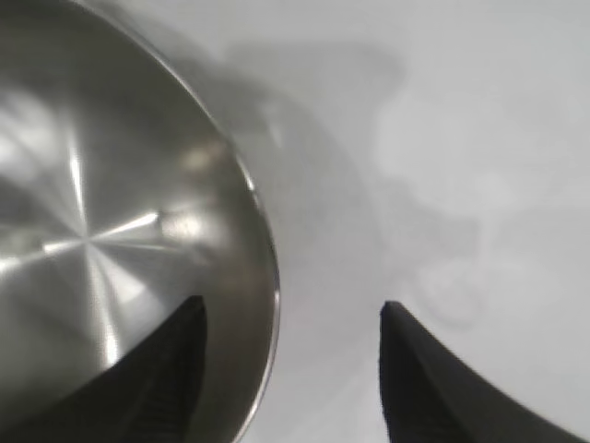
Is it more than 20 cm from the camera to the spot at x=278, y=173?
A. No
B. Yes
B
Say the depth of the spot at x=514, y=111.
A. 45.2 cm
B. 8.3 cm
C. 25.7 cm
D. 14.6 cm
C
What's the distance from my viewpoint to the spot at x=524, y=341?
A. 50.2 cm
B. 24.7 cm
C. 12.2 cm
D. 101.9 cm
B
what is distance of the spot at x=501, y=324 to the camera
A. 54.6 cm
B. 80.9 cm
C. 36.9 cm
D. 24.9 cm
D
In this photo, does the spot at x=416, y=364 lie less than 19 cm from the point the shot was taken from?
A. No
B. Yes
B
